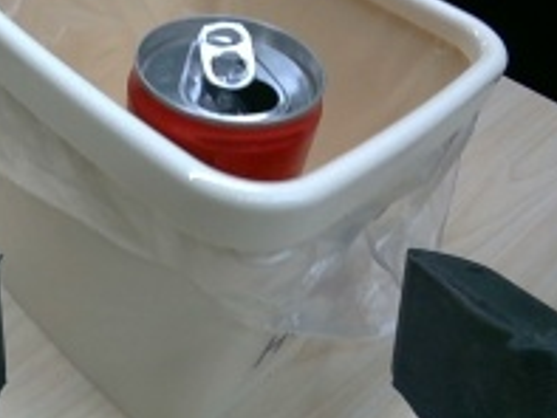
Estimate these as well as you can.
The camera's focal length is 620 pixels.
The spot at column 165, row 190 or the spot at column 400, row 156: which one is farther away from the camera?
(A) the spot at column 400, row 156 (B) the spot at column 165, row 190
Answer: A
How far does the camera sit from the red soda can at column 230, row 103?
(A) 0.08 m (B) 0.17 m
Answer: B
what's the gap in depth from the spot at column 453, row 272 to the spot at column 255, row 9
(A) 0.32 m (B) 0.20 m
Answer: B
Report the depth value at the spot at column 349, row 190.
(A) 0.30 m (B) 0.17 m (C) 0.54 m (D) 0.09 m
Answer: B
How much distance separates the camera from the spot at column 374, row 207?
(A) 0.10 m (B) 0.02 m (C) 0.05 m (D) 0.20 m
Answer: D
